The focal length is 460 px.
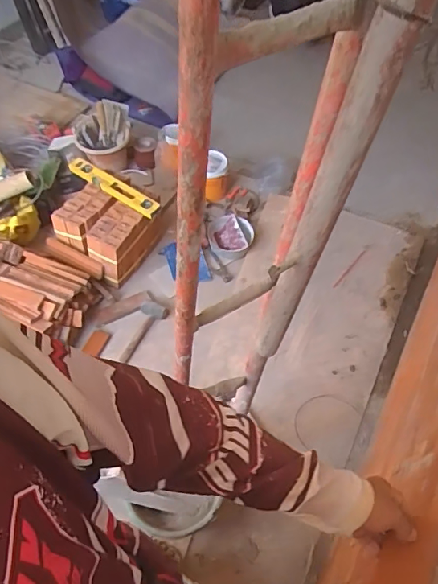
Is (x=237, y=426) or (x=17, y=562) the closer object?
(x=17, y=562)

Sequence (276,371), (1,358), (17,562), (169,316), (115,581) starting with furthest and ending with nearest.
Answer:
(169,316) > (276,371) > (115,581) > (1,358) > (17,562)

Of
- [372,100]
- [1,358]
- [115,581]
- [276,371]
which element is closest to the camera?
[1,358]

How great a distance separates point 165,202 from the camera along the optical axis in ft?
6.956

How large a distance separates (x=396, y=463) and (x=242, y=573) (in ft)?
1.974

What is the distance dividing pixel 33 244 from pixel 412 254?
5.151ft

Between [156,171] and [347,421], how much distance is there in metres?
1.354

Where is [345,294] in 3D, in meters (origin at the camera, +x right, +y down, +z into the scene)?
(0.515, 0.022, 1.856)

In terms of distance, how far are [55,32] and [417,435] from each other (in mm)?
2492

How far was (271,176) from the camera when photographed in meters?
2.228

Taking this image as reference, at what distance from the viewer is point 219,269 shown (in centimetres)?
191.5

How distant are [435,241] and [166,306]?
1.139 metres

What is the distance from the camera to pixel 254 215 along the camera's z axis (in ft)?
6.837

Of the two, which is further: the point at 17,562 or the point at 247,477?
the point at 247,477

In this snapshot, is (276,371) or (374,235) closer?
(276,371)

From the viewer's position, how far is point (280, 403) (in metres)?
1.544

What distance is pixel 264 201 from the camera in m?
2.165

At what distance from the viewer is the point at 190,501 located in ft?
3.927

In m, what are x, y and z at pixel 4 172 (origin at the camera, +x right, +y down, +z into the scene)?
(-0.846, -0.455, 1.919)

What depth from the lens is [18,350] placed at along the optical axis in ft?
0.894

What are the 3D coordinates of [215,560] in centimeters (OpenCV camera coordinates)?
(-0.9, 78.6, 124.8)

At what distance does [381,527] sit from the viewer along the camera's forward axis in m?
0.476

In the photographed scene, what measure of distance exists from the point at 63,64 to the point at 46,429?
2.600 meters
